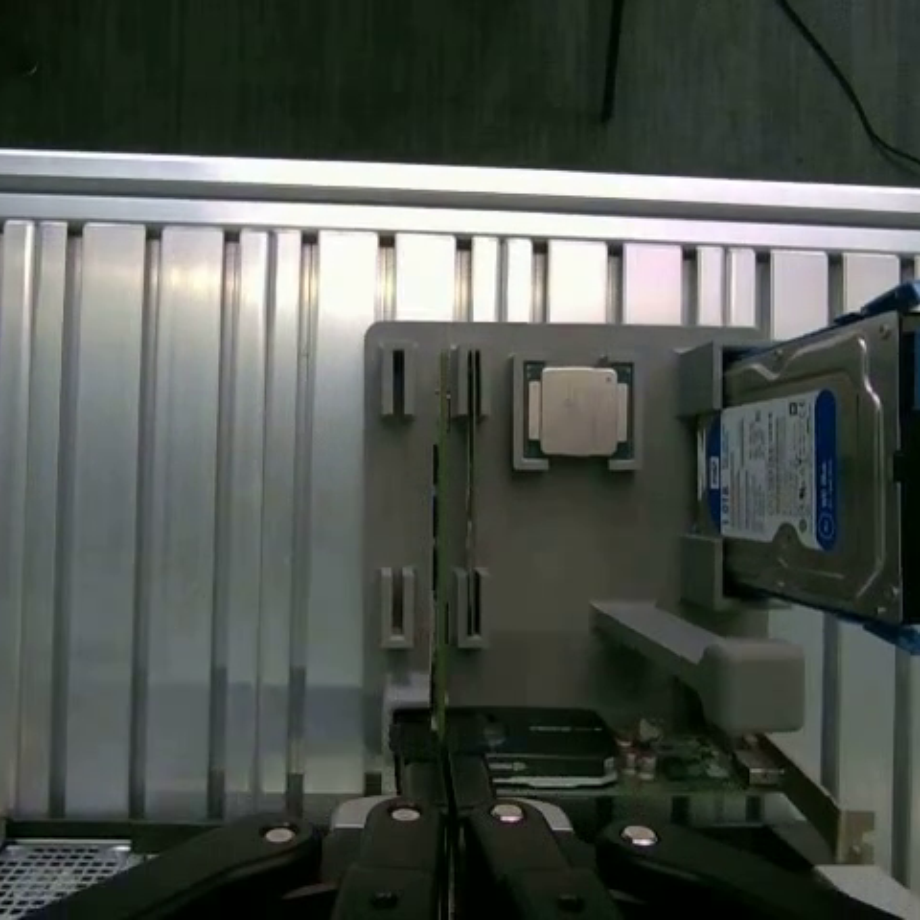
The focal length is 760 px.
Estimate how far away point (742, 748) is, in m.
0.325
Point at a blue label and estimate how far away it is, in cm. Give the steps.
Location: (823, 411)
Opposite edges: (826, 391), (826, 549)
Apparent span = 549 - 391 = 158 px
Actual span ≈ 5.7 cm
Distance from the camera = focal length × actual span / apparent span = 760 × 5.7 / 158 = 27.4 cm
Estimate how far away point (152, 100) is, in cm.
123.2
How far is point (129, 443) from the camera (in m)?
0.381
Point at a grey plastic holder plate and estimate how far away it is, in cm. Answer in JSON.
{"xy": [572, 535], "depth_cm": 38.0}
